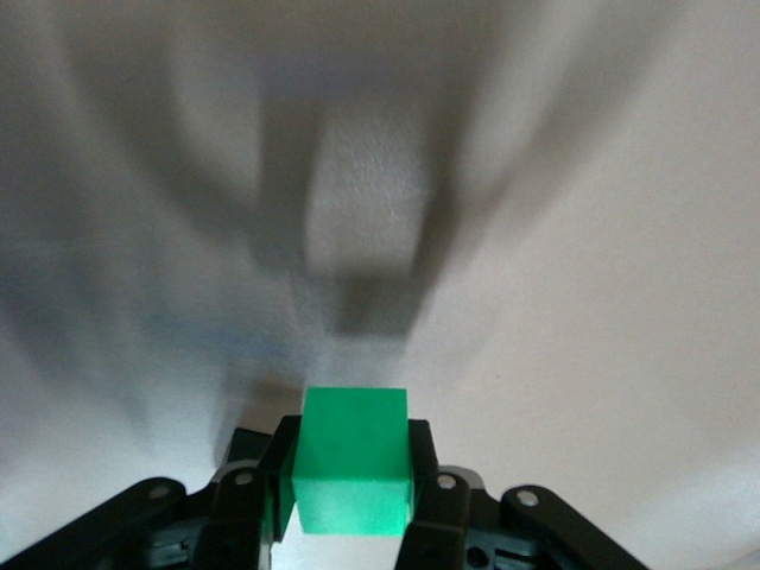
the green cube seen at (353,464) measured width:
32 millimetres
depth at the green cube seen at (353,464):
124 millimetres
